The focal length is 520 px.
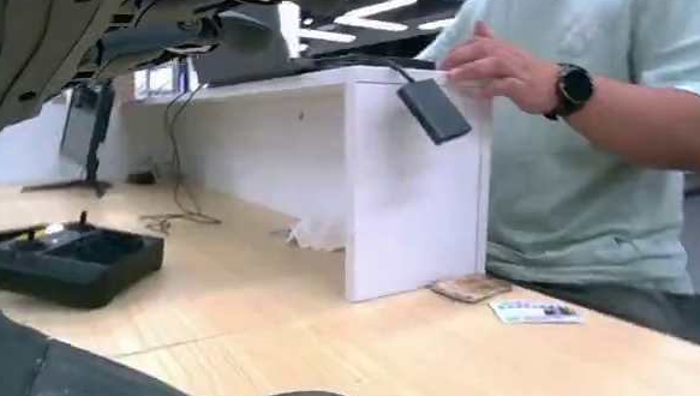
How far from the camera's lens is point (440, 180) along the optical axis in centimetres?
58.1

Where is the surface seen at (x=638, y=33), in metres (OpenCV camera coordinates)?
(0.357, -0.205, 0.644)

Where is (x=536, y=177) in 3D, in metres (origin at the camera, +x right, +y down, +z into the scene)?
(0.265, -0.030, 0.741)

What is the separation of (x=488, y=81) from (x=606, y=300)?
36.7cm

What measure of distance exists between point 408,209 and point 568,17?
36.8 centimetres

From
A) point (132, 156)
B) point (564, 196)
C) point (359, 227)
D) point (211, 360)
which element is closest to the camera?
point (211, 360)

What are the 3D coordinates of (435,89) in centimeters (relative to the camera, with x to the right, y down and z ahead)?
(8.5, -10.8, 51.9)

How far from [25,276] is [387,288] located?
0.372m

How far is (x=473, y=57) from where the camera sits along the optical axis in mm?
561

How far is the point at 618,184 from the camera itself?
0.701m

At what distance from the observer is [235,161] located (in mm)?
1293

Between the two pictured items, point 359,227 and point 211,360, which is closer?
point 211,360

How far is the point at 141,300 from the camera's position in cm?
53.8

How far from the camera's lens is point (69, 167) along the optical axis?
4.679 feet

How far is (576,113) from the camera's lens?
1.915ft

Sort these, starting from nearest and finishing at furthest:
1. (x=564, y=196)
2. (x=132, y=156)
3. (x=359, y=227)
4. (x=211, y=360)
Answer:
(x=211, y=360), (x=359, y=227), (x=564, y=196), (x=132, y=156)

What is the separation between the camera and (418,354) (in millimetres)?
425

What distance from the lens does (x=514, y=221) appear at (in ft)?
2.528

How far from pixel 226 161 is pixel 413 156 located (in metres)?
0.881

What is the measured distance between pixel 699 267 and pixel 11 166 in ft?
9.132

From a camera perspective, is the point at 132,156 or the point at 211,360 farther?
the point at 132,156

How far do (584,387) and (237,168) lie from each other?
3.446 ft

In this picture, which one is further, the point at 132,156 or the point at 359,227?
the point at 132,156
